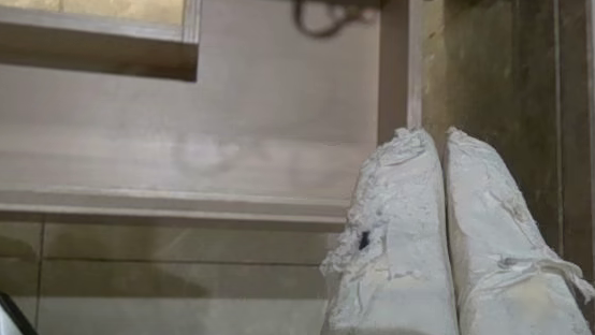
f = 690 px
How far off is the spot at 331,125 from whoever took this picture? Close to 96.1 centimetres.
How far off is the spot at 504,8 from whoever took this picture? Close to 88.1 centimetres.
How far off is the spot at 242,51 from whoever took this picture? Close to 94.5 centimetres.
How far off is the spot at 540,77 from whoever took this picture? Close to 78.2 centimetres.
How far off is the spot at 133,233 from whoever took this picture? Close to 111.4 centimetres.
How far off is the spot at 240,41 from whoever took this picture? Close to 94.6 centimetres.
